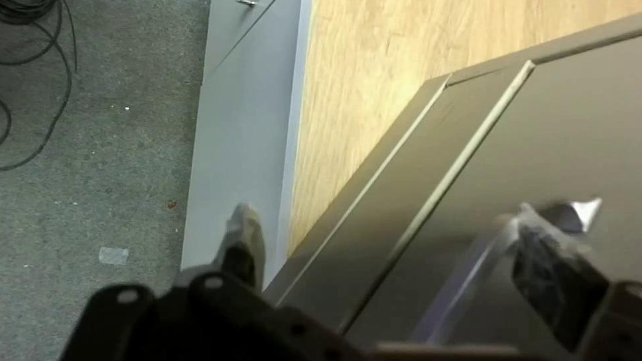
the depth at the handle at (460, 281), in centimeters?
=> 17 cm
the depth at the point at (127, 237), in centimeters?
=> 110 cm
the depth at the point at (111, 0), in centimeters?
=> 110 cm
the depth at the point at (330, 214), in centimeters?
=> 38 cm
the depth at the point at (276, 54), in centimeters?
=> 54 cm
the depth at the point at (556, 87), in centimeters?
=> 28 cm
